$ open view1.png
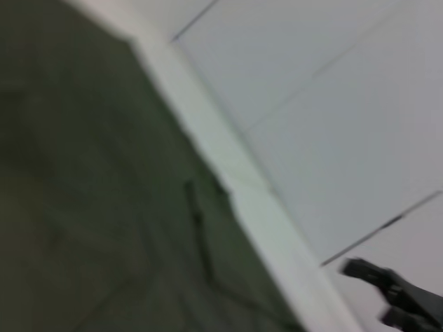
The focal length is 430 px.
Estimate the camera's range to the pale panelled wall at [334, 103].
Roughly 0.988 meters.
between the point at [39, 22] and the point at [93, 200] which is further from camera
The point at [39, 22].
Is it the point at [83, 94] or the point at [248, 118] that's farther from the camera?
The point at [248, 118].
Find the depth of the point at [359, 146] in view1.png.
Roughly 0.943 meters.
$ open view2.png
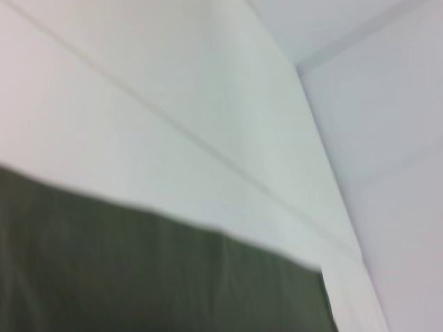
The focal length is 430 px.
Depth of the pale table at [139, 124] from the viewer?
Roughly 0.391 meters.
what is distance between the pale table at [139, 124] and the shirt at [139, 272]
Roughly 0.144 meters.
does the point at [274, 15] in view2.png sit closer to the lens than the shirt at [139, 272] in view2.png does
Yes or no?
No.
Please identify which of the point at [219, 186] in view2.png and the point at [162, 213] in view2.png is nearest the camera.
The point at [162, 213] in view2.png.
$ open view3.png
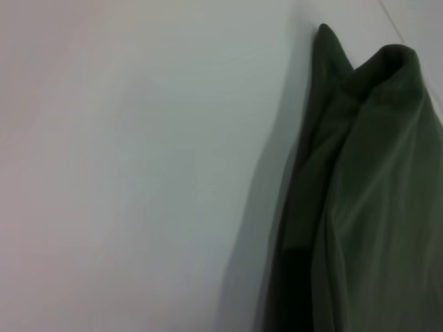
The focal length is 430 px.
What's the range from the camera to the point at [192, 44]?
Roughly 0.192 meters.
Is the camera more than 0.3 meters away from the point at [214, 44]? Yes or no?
No.
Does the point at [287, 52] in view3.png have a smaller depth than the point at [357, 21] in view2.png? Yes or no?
Yes.
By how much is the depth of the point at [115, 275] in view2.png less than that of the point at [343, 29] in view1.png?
0.726 meters.
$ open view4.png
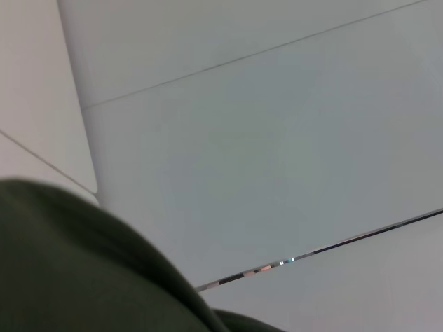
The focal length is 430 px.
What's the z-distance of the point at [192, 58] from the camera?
Roughly 0.793 meters.
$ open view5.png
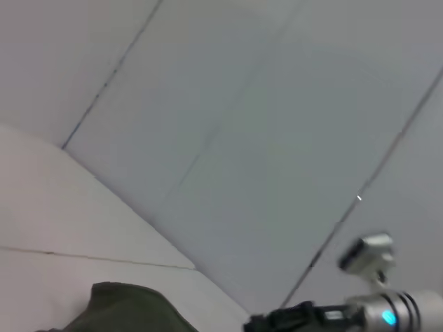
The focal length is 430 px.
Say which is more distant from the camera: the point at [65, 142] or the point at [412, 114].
The point at [65, 142].
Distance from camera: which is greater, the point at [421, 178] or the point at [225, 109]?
The point at [225, 109].
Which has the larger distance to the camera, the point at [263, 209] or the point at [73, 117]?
The point at [73, 117].
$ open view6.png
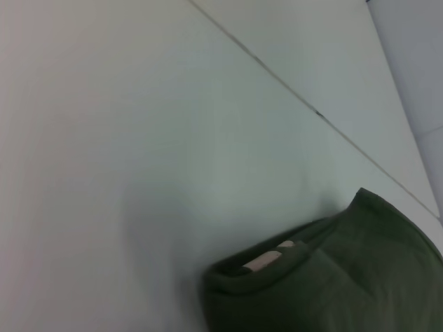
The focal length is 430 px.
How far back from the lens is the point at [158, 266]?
Roughly 0.180 meters.
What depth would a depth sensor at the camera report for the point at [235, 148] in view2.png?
Roughly 0.566 meters.
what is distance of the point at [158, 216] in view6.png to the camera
Roughly 0.191 meters.
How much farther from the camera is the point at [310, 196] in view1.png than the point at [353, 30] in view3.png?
0.648 meters.
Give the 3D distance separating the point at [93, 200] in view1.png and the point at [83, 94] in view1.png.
Roughly 0.199 meters.
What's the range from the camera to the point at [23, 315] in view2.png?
Roughly 0.221 meters.
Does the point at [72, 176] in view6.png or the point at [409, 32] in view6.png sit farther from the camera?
The point at [409, 32] in view6.png.
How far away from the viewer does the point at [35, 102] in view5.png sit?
Roughly 1.098 meters.
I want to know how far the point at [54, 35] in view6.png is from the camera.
Roughly 0.182 meters.
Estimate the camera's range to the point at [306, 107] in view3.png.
Roughly 0.254 meters.
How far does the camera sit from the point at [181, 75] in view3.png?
Roughly 0.183 meters.
